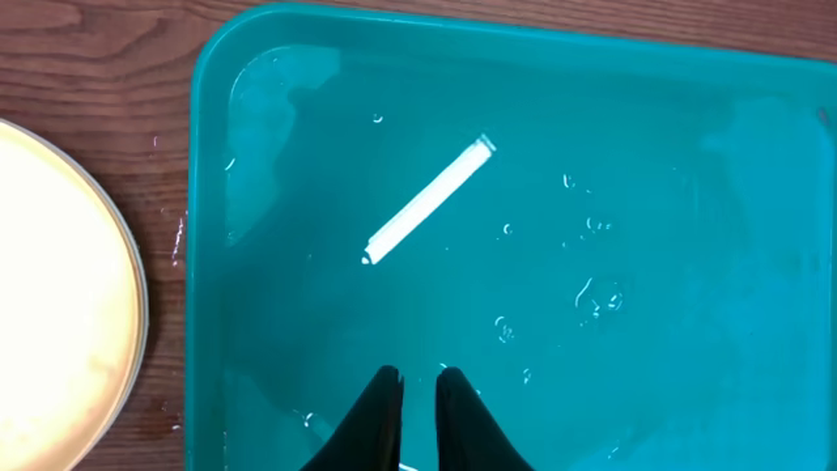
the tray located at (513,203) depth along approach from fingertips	158 mm
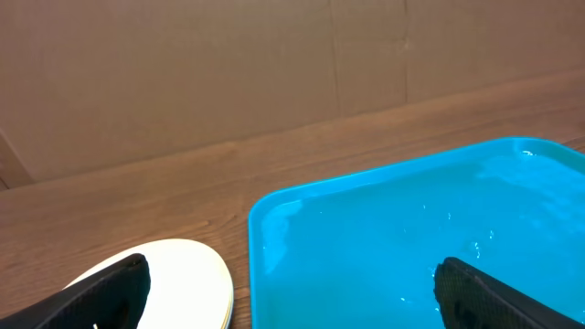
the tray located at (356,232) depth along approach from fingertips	191 mm
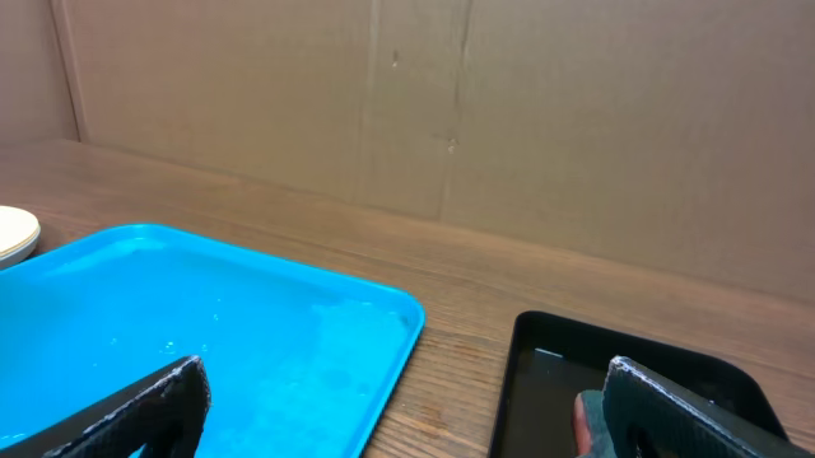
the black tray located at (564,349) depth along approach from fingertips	224 mm
